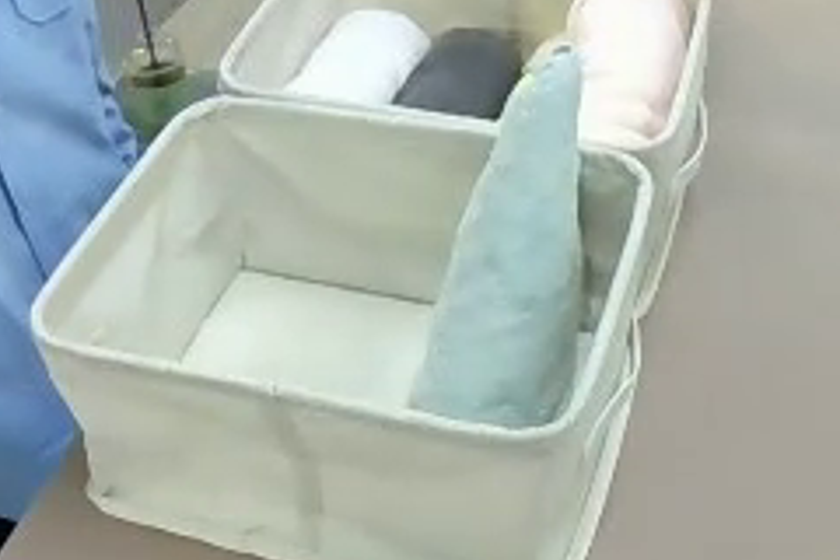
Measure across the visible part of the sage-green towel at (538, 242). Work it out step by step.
Actual size ≈ 6.5 cm
Edge pixels: (464, 222), (582, 254)
Size in the image = √((582 − 464)² + (254 − 222)²) = 122 px
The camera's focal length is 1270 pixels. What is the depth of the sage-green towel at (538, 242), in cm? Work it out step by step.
Depth = focal length × actual size ÷ size in the image = 1270 × 6.5 ÷ 122 = 67.7 cm
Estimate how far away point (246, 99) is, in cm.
73.2
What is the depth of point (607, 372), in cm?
60.2
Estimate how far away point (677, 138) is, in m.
0.72
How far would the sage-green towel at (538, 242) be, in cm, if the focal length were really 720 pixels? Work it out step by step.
Depth = focal length × actual size ÷ size in the image = 720 × 6.5 ÷ 122 = 38.4 cm
